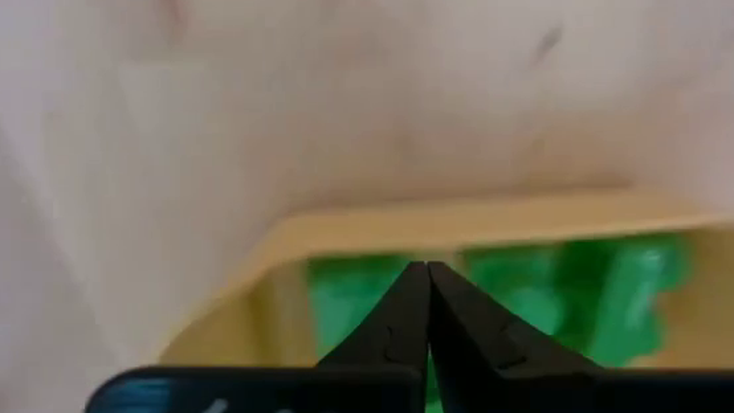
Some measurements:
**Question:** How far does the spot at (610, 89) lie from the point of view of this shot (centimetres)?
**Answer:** Looks like 14.5 centimetres.

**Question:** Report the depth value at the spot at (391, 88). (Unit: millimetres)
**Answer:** Somewhere near 145 millimetres.

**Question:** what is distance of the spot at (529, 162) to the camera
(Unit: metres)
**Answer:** The depth is 0.156 metres.

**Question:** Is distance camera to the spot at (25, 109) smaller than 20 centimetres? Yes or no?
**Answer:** Yes.

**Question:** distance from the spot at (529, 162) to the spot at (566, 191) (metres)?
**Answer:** My estimate is 0.020 metres.

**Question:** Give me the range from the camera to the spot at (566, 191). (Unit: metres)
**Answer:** About 0.161 metres from the camera.

